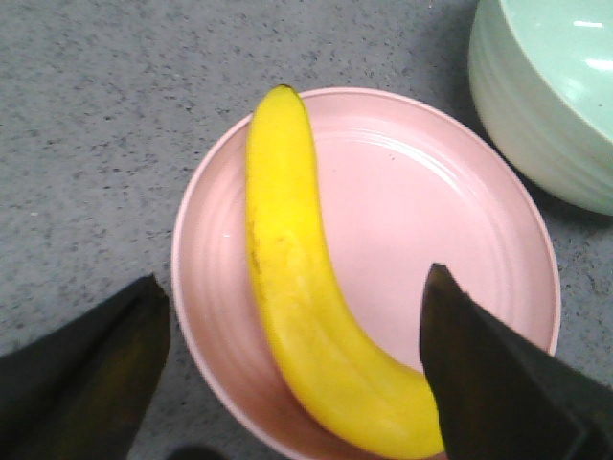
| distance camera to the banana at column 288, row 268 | 20.2 cm. |
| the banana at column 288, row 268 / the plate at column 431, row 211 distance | 11.3 cm. |
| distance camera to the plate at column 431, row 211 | 27.7 cm. |
